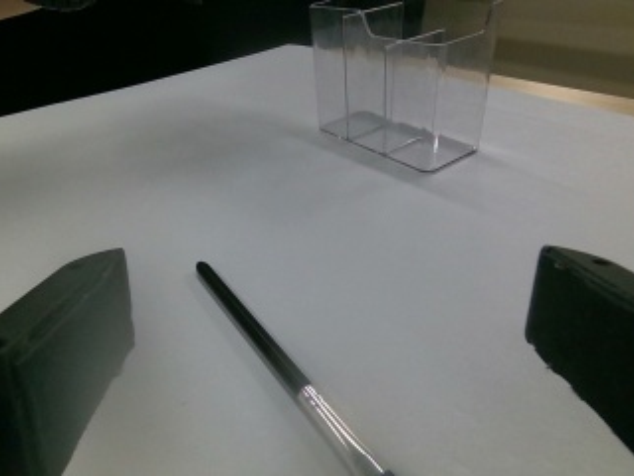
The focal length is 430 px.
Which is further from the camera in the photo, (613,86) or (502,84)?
(613,86)

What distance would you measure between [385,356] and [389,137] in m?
0.18

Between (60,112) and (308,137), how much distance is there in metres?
0.34

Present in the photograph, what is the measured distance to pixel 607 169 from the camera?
0.952 ft

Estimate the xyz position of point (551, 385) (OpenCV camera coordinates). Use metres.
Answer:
(0.087, 0.055, 0.164)

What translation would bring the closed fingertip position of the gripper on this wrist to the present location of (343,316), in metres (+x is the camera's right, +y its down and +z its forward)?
(0.010, 0.030, 0.087)

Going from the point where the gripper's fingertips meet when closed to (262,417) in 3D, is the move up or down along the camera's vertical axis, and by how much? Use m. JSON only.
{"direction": "down", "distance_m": 0.061}

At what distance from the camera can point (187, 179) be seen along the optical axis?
1.076ft

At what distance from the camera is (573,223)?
9.63 inches

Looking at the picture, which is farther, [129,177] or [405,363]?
[129,177]

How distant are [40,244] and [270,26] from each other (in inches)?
31.36

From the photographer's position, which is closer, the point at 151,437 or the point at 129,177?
the point at 151,437

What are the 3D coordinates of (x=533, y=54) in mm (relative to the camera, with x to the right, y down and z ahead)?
(652, -553, 1332)

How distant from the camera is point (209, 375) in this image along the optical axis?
0.18 metres

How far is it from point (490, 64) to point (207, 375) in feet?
0.85

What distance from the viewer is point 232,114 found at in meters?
0.44

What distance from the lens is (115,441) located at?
0.16m

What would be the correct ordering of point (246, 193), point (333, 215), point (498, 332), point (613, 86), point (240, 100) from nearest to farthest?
1. point (498, 332)
2. point (333, 215)
3. point (246, 193)
4. point (240, 100)
5. point (613, 86)

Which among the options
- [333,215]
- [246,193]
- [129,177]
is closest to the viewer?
[333,215]

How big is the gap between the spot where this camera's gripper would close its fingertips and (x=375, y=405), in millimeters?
78

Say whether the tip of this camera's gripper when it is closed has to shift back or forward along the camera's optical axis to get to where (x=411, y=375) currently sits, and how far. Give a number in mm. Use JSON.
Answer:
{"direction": "forward", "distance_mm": 59}

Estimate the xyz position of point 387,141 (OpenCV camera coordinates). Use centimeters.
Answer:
(5.1, -7.0, 31.9)

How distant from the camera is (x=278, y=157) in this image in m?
0.34

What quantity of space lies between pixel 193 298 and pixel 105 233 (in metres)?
0.10

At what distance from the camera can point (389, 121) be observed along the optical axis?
12.16 inches

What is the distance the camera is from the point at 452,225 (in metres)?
0.25

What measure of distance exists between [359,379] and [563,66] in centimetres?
143.4
